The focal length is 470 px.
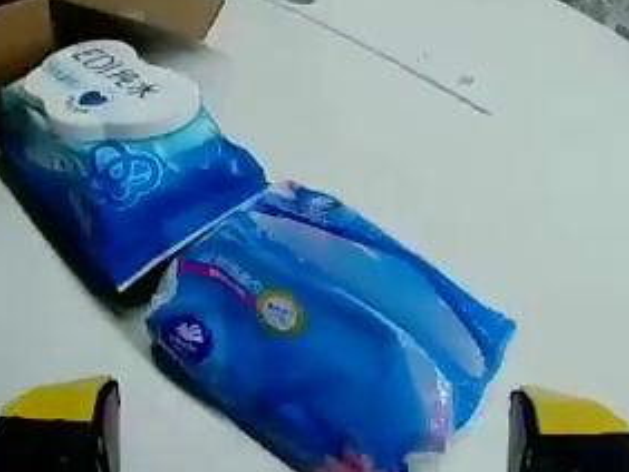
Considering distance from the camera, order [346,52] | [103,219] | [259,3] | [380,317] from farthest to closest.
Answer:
[259,3], [346,52], [103,219], [380,317]

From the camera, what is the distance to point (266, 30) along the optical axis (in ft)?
1.37

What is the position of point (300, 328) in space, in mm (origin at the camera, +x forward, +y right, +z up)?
(168, -5, -34)

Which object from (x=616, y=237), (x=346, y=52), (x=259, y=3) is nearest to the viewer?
(x=616, y=237)

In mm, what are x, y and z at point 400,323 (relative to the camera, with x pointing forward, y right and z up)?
(161, 30, -31)

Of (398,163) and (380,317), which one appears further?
(398,163)

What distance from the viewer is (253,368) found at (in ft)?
0.57

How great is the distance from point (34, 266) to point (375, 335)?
17.5 cm

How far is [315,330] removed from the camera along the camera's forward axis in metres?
0.17

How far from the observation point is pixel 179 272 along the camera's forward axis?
0.588 feet

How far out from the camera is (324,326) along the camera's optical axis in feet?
0.54

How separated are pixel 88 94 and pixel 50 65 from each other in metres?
0.05

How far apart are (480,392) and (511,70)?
0.42 metres

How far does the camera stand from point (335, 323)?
164 millimetres

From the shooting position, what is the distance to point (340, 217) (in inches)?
7.49

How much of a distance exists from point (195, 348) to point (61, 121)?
115 millimetres

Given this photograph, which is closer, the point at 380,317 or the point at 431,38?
the point at 380,317

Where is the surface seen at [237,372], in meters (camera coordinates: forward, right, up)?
(0.176, -0.029, -0.054)

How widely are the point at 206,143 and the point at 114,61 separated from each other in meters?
0.08

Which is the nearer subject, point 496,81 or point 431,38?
point 496,81

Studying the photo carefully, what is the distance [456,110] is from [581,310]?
0.671 ft

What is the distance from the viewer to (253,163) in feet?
0.77

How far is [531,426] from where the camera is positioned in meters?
0.09
